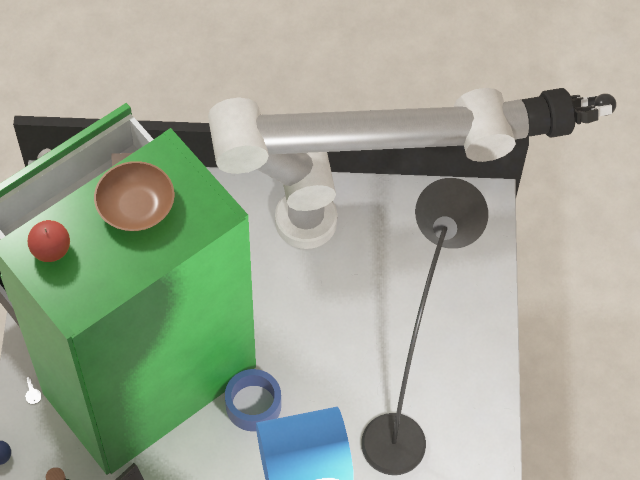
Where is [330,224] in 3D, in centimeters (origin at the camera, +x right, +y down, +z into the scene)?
(2.0, -2.9, 304.0)

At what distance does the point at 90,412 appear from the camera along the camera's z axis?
8.498 feet

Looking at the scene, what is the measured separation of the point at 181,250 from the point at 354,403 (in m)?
0.626

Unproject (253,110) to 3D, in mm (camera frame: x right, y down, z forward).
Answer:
(-113, -219, 2757)

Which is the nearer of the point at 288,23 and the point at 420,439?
the point at 420,439

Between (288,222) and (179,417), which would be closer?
(179,417)

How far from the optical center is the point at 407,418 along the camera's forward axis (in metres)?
2.876

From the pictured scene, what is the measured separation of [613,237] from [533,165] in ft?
0.860

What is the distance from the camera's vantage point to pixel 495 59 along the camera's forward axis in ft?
13.276

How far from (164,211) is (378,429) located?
66.9cm

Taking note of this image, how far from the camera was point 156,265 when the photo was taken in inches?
94.50

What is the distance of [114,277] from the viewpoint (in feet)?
7.841

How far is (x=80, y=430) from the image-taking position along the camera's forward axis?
2.782 meters

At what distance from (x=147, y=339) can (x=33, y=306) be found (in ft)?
0.644

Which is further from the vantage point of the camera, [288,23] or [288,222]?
[288,23]

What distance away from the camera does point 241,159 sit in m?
2.745

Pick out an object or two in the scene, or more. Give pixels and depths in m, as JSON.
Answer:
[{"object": "bowl", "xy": [134, 196], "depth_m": 2.451}]

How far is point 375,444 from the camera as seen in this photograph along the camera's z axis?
2.852 metres
